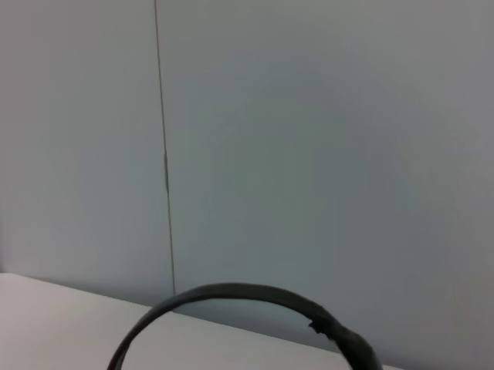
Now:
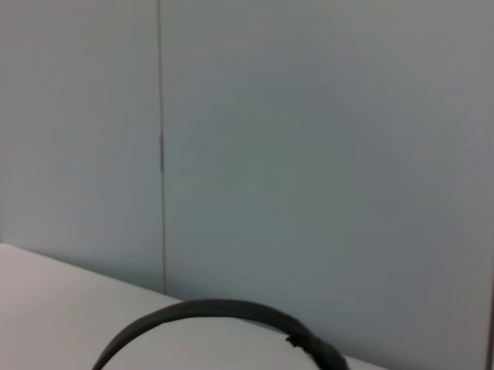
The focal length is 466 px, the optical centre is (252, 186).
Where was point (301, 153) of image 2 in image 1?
[305, 165]
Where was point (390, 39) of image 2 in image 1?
[387, 51]
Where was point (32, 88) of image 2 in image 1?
[32, 114]
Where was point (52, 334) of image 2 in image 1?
[62, 357]
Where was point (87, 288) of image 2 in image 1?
[93, 312]
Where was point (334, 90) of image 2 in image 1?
[335, 102]
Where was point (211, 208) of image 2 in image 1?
[217, 224]
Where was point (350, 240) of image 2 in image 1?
[358, 249]
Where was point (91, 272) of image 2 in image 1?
[95, 296]
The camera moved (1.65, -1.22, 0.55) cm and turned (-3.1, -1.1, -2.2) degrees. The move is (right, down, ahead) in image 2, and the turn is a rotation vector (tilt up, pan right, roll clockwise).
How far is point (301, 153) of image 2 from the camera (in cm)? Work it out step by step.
Match in image 1: (305, 165)
Lens distortion: small
With the camera's turn undone = (305, 165) rotated by (3.1, 1.1, 2.2) degrees = (316, 142)
Disparity in x = 316 - 301 = 15 px
Pixels from centre = 316 - 252 = 64 px
Depth = (focal length * move right - pixels from centre * move ahead) / disparity = (466 * 1.65 - 64 * 0.55) / 15 = (768.9 - 35.2) / 15 = 733.7 / 15 = 48.9 cm
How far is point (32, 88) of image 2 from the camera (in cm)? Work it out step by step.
Match in image 1: (32, 114)
Lens distortion: small
With the camera's turn undone = (32, 114) rotated by (3.1, 1.1, 2.2) degrees = (44, 80)
Disparity in x = 44 - 32 = 12 px
Pixels from centre = 44 - 252 = -208 px
Depth = (focal length * move right - pixels from centre * move ahead) / disparity = (466 * 1.65 - (-208) * 0.55) / 12 = (768.9 - (-114.4)) / 12 = 883.3 / 12 = 73.6 cm
